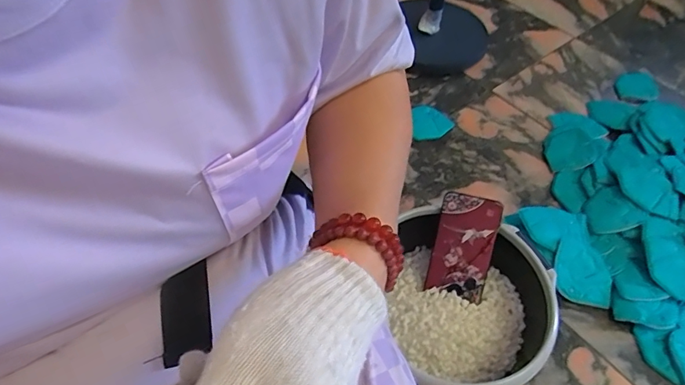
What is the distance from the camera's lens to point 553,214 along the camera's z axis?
0.91 m

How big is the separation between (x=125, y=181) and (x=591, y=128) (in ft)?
3.67

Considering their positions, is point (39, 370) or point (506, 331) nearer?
point (39, 370)

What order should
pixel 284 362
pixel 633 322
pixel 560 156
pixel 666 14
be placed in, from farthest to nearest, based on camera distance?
pixel 666 14 > pixel 560 156 > pixel 633 322 > pixel 284 362

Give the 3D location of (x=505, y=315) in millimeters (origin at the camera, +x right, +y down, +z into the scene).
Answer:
(220, 166, 600)

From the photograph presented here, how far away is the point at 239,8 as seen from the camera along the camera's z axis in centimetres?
20.3

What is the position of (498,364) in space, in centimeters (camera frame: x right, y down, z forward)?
(19.8, 21.9, 56.6)

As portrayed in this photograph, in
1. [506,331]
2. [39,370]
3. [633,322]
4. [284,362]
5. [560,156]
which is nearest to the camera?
[284,362]

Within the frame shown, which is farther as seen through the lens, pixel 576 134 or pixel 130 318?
pixel 576 134

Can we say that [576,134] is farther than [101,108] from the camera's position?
Yes

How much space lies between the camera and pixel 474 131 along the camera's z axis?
107.4cm

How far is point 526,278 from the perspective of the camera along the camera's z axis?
589mm

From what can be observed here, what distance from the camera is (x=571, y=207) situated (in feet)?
3.06

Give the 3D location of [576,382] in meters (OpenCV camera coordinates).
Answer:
(0.388, 0.315, 0.739)

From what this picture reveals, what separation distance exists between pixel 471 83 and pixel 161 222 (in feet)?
3.61

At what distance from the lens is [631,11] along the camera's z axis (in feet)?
4.73

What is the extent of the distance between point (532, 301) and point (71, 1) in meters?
0.59

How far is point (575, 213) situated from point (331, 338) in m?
0.87

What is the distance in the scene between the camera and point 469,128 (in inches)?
42.62

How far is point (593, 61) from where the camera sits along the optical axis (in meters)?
1.27

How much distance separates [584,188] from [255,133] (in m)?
0.93

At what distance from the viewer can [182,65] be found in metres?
0.20

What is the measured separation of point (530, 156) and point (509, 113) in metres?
0.15
